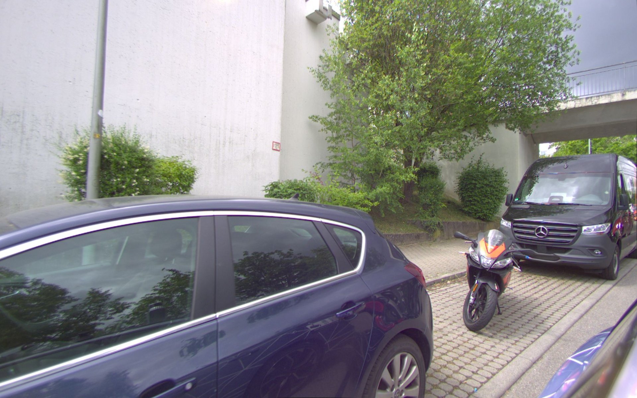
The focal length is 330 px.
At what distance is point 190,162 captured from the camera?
267 inches

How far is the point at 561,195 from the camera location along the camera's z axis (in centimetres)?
695

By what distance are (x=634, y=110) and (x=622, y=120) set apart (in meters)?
2.46

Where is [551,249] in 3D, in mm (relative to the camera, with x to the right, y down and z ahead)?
(4499, 994, 6237)

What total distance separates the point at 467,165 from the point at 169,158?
52.1 feet

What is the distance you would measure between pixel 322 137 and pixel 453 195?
31.8 ft

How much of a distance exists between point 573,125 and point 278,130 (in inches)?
580

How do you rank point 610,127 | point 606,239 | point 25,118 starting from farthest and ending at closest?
point 610,127 → point 606,239 → point 25,118

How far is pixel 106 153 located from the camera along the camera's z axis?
4.39 meters

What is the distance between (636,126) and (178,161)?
21.0 m

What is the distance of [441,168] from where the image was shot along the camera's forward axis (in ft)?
53.4

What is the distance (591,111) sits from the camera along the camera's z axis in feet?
48.3

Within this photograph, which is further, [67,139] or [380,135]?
[380,135]

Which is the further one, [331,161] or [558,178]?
[331,161]

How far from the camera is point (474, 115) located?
41.3 feet

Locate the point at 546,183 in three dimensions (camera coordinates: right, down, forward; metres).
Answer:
(5.87, -0.28, 8.32)

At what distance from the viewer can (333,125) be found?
396 inches

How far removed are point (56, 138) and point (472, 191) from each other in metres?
14.3

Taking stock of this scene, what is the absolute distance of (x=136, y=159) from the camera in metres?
4.61

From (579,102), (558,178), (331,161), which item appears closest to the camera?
(558,178)

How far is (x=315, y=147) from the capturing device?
1137 cm

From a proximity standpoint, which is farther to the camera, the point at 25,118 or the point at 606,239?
the point at 606,239

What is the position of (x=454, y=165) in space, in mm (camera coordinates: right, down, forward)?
(7860, -1632, 18477)
